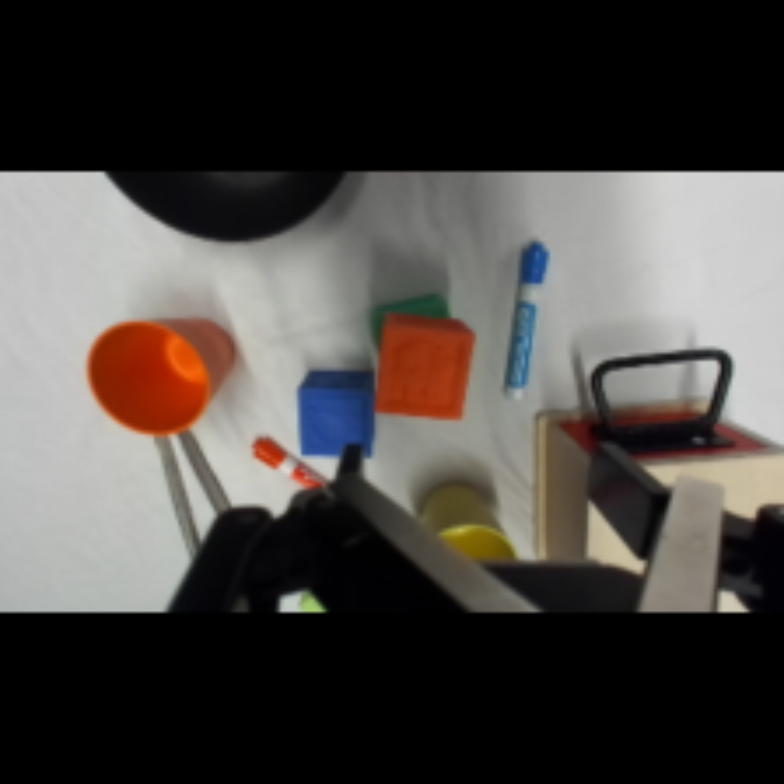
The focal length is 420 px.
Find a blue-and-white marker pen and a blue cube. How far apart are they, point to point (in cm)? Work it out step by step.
Blue-and-white marker pen: at (537, 257), depth ≈ 31.6 cm
Blue cube: at (337, 411), depth ≈ 31.8 cm
Gap across the image ≈ 18.9 cm
Depth gap = 31.8 - 31.6 = 0.2 cm
Total distance = sqrt(gap across the image^2 + depth gap^2) = sqrt(18.9^2 + 0.2^2) = 18.9 cm
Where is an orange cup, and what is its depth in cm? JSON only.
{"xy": [148, 376], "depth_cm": 32.7}
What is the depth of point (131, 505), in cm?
39.9
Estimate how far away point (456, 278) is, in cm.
33.5
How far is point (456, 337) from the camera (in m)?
0.246
